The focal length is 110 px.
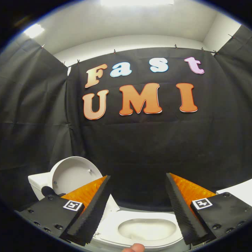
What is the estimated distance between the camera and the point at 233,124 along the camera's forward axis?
723 millimetres

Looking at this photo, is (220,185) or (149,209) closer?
(220,185)

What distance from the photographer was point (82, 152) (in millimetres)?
1215

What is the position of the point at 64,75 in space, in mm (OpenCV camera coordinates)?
(-829, -755, 1213)

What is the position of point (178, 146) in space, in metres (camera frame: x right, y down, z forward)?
(0.454, 0.199, 0.905)

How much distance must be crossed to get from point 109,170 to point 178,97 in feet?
3.49

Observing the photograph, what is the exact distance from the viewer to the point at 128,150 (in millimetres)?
1042

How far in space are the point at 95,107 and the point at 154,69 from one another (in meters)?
0.76

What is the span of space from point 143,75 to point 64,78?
1.00m

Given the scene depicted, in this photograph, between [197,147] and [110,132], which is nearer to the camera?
[197,147]

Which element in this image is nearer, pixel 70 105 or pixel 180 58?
pixel 180 58

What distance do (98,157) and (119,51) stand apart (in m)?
1.46

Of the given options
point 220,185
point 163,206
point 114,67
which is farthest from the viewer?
point 114,67

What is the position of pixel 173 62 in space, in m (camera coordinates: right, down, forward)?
(0.476, -0.797, 0.969)

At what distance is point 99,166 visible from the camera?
1139 millimetres

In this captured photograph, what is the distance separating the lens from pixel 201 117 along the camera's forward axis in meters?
0.85

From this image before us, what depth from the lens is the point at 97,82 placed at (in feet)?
3.91

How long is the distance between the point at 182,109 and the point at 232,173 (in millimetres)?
951

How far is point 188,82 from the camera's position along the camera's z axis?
0.91 metres

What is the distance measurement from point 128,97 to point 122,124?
0.993 ft

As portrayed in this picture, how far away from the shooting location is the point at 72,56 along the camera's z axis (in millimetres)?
1582

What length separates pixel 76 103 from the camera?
4.087 ft

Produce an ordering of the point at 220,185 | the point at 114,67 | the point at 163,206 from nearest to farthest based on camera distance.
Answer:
the point at 220,185 < the point at 163,206 < the point at 114,67
